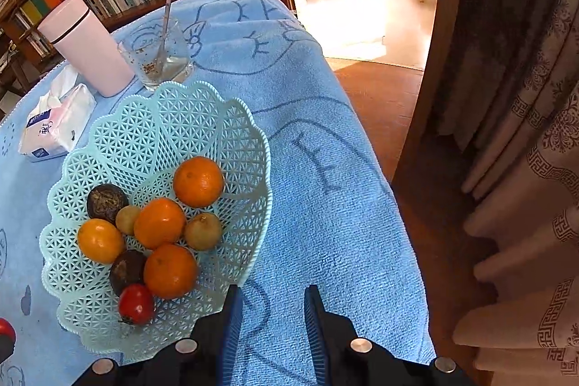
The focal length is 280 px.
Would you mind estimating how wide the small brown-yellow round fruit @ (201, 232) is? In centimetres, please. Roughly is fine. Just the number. 3
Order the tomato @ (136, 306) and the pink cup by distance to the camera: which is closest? tomato
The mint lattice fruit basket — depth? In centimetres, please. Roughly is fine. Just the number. 24
